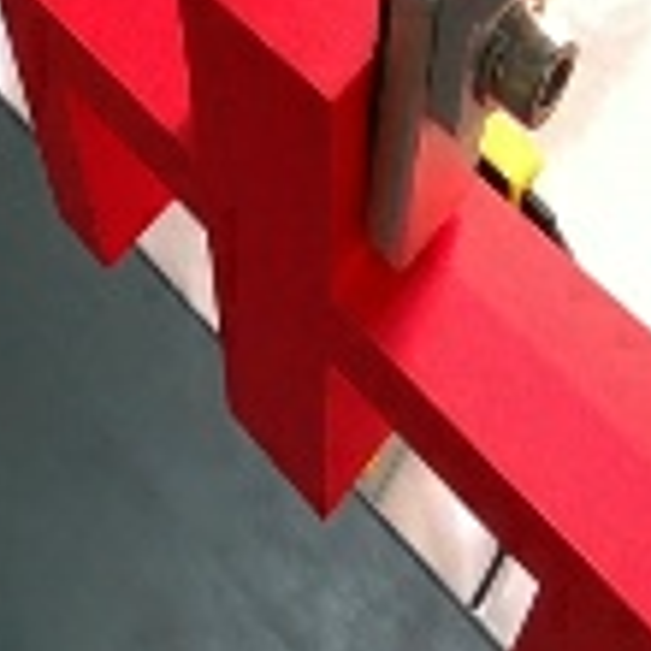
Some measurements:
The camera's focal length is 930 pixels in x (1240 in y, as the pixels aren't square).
Point (198, 257) is at a depth of 64.3 centimeters.
Point (85, 168) appears at a camera distance of 20.3 centimeters.
The distance between the lens and point (642, 636) is 12.8 centimeters.
The segment joining point (470, 399) and point (275, 14) has a length of 5.0 centimeters.
As for point (506, 429) and point (476, 8), the farther away is point (506, 429).
